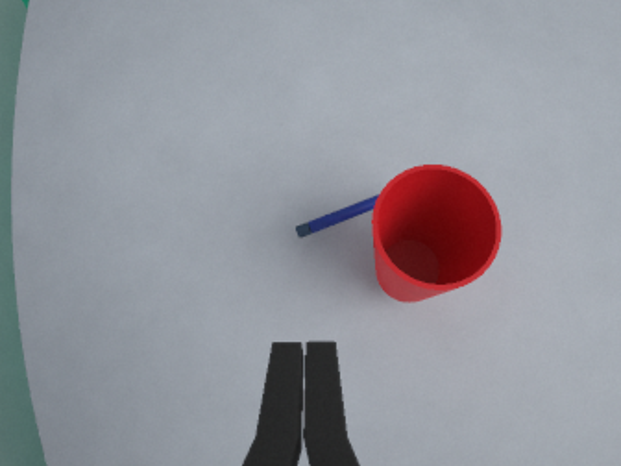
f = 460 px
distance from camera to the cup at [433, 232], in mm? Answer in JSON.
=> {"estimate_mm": 325}
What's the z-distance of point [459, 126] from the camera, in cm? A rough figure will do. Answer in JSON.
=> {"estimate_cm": 38}
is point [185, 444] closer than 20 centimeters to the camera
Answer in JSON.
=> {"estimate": false}
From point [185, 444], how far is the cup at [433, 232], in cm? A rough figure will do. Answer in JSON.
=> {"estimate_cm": 24}
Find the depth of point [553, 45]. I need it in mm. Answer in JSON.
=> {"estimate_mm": 409}
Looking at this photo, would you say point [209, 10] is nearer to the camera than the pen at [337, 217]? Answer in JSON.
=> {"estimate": false}
